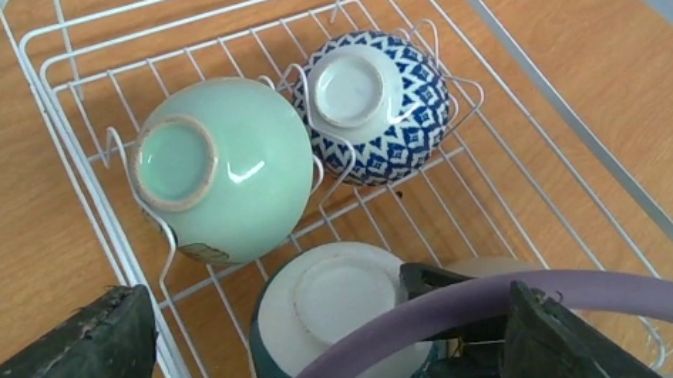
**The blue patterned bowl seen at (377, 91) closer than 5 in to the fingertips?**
no

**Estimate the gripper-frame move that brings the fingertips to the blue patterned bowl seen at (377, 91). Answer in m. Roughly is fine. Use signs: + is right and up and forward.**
[0.03, -0.07, 0.26]

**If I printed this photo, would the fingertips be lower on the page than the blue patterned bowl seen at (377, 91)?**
yes

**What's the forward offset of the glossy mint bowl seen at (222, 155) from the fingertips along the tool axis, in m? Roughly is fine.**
0.19

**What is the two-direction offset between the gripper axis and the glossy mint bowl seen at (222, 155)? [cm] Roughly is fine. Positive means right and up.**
[-6, -8]

